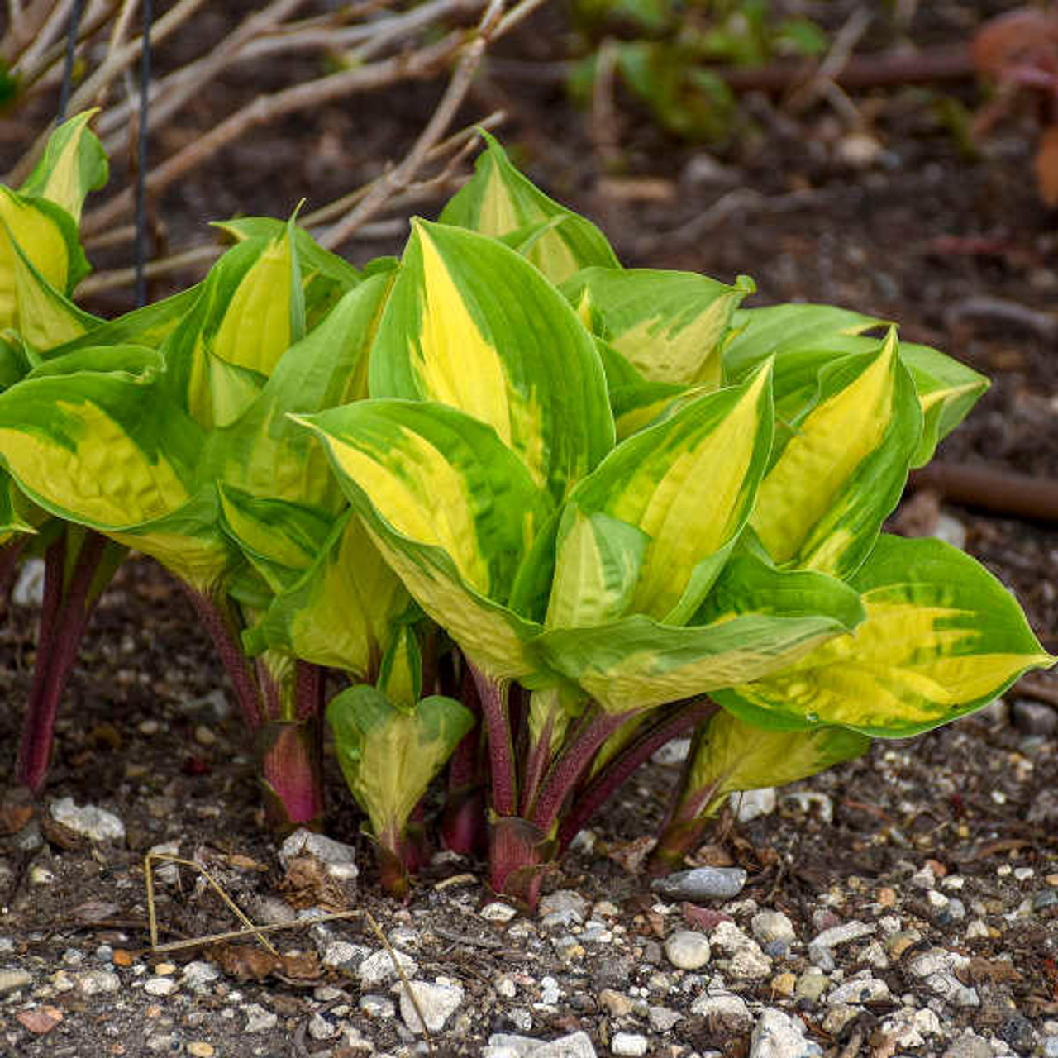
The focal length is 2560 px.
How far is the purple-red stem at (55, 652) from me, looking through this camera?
24.6 in
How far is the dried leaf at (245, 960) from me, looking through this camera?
22.8 in
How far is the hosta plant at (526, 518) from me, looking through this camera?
21.2 in
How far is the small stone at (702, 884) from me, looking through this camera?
24.3 in
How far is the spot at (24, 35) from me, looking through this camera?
31.0 in
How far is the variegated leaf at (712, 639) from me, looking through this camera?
20.0 in
